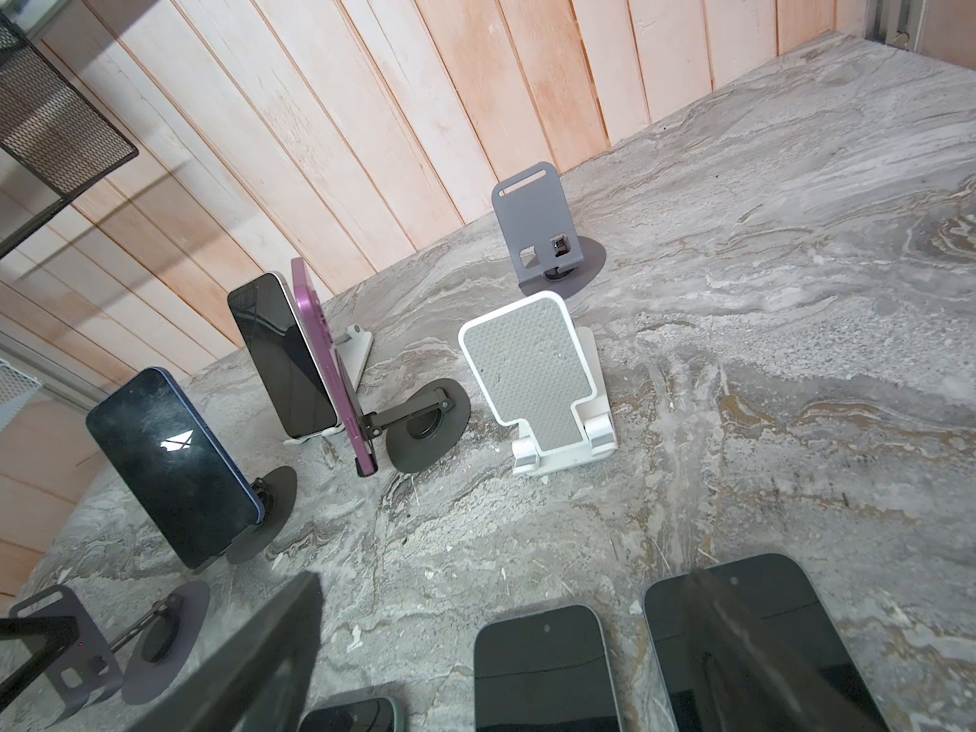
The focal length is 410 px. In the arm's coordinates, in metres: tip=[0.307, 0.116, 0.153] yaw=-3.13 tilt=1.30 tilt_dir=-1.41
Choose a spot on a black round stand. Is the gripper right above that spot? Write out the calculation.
Black round stand: pixel (431, 424)
Where the gripper would land: (646, 692)
Offset right in the image ≈ -0.130 m
Offset up in the image ≈ 0.177 m
Image right, in the arm's axes = (cos(yaw), sin(yaw)) = (cos(-3.13), sin(-3.13)) = (-1.000, -0.012)
Image up, in the arm's axes = (-sin(yaw), cos(yaw)) = (0.012, -1.000)
Move = offset right · image right + offset up · image up = -0.130 · (-1.000, -0.012) + 0.177 · (0.012, -1.000) = (0.132, -0.175) m
New position = tip + move = (0.307, 0.116) + (0.132, -0.175) = (0.439, -0.059) m
Length of the move = √(0.132² + (-0.175)²) = 0.219 m
Lined up (within 0.02 m)? 0.219 ≥ 0.02, so no
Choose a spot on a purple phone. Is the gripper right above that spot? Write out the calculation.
Purple phone: pixel (329, 354)
Where the gripper would land: (646, 692)
Offset right in the image ≈ -0.125 m
Offset up in the image ≈ 0.150 m
Image right, in the arm's axes = (cos(yaw), sin(yaw)) = (cos(-3.13), sin(-3.13)) = (-1.000, -0.012)
Image up, in the arm's axes = (-sin(yaw), cos(yaw)) = (0.012, -1.000)
Move = offset right · image right + offset up · image up = -0.125 · (-1.000, -0.012) + 0.150 · (0.012, -1.000) = (0.127, -0.148) m
New position = tip + move = (0.307, 0.116) + (0.127, -0.148) = (0.434, -0.032) m
Length of the move = √(0.127² + (-0.148)²) = 0.195 m
Lined up (within 0.02 m)? 0.195 ≥ 0.02, so no
